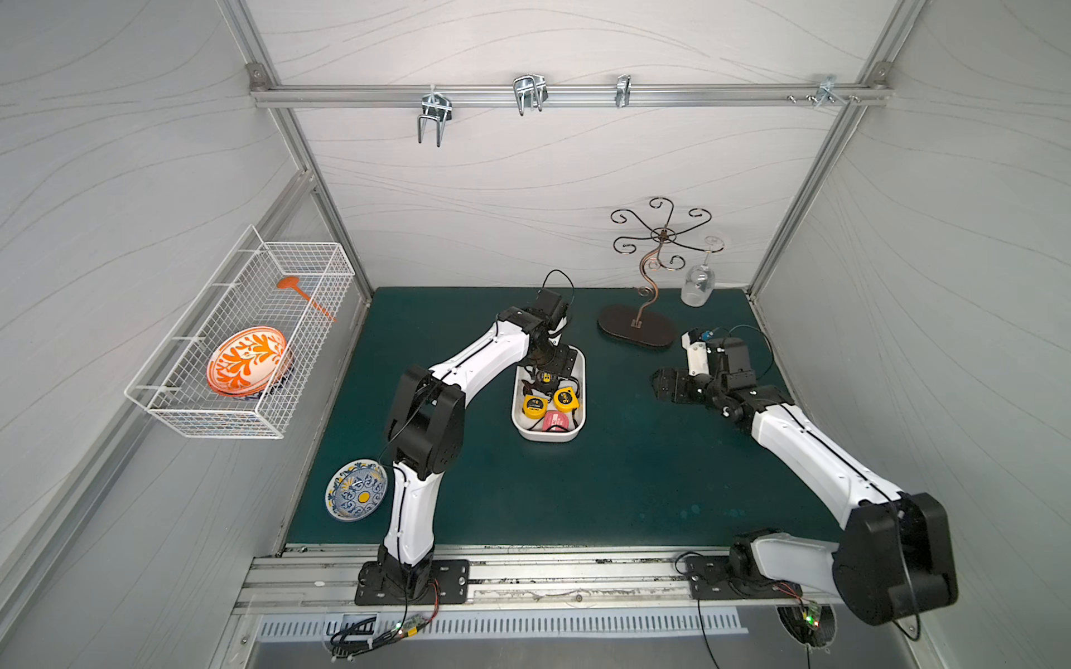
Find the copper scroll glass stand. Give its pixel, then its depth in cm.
(622, 323), 113.6 cm
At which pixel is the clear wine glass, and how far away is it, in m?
(699, 282), 0.966 m
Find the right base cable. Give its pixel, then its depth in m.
(683, 553), 0.760 m
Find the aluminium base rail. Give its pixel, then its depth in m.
(716, 571), 0.759 m
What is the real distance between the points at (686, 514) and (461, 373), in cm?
57.8
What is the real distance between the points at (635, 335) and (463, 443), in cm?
67.5
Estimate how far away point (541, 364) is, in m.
0.833
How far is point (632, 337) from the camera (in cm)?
111.1
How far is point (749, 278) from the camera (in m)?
1.251
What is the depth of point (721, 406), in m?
0.661
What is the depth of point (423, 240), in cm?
111.8
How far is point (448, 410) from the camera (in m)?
0.514
